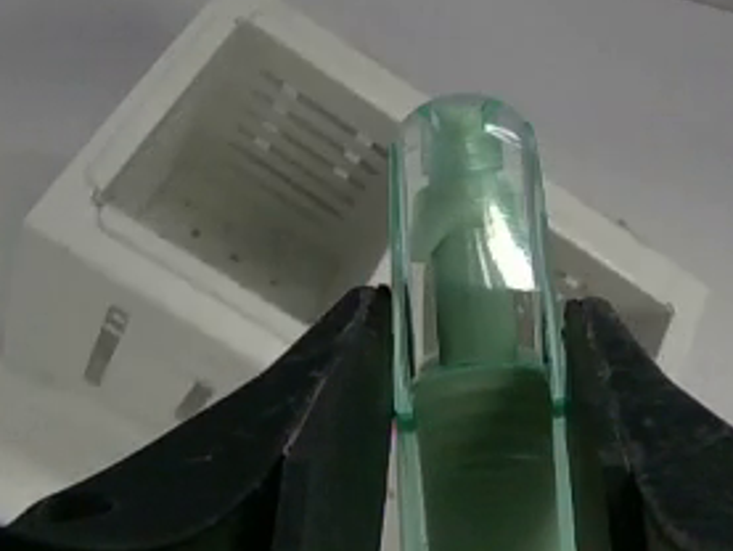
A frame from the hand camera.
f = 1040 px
**How far does the camera sit from the surface at column 138, row 298 (cm)? Round it. Number only.**
28

**Checking: how far is the surface at column 453, row 80 from my camera right now (cm)? Round it. Number only.**
50

**How far do you reckon the surface at column 33, row 396 is from the surface at column 652, row 298 (cm)? Round it. Number only.**
22

**Farther one, the surface at column 54, row 139 or the surface at column 644, row 366?**
surface at column 54, row 139

**Report the depth value at the surface at column 652, row 298. Report lengths in cm. Round it. Number only.**
33

